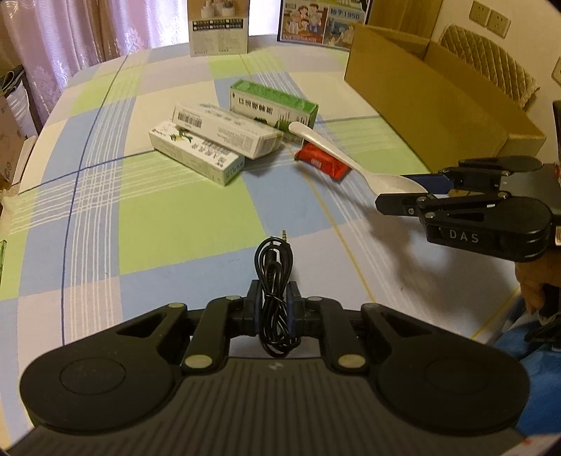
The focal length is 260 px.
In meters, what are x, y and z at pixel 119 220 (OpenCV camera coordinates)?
(-0.168, -0.003, 0.244)

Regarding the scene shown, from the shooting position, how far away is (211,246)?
238 mm

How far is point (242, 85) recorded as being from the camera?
0.303 meters

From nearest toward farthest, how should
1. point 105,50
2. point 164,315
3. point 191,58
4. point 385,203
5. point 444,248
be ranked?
point 164,315, point 385,203, point 444,248, point 191,58, point 105,50

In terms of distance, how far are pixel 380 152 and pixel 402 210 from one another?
0.597 ft

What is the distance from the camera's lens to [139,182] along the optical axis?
274 millimetres

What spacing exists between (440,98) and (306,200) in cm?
22.6

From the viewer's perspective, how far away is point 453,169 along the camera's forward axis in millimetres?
185

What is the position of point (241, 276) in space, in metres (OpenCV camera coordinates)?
(-0.031, 0.046, 0.224)

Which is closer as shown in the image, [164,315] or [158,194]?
[164,315]

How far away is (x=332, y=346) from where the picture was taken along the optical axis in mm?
68

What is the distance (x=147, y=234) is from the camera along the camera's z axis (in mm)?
239

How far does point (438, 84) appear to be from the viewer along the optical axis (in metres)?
0.255

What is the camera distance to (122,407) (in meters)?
0.038

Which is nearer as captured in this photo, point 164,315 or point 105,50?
point 164,315

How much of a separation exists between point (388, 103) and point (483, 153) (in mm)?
188

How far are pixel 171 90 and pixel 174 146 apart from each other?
19.7 centimetres

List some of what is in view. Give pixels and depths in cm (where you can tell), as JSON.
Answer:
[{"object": "checked tablecloth", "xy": [175, 218], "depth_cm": 25.3}, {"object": "coiled black audio cable", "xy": [274, 277]}, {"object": "white barcode box", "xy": [228, 130], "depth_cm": 26.3}, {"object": "open cardboard container", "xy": [438, 102], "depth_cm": 26.6}]
